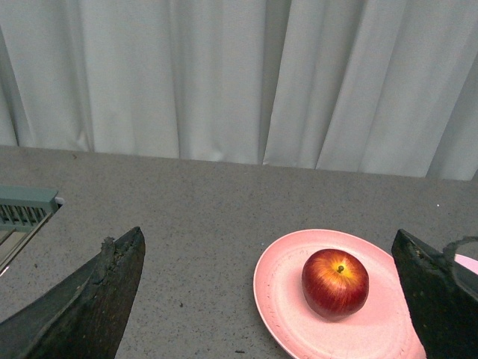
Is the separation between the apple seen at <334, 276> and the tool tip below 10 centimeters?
no
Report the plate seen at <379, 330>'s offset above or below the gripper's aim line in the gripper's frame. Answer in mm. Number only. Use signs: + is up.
-278
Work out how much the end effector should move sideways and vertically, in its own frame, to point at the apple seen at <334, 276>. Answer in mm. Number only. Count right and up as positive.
(103, -203)
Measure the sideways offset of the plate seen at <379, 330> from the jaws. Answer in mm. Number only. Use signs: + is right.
167
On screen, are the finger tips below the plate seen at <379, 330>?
no
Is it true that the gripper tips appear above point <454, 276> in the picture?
yes
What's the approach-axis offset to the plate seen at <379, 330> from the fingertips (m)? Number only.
0.150
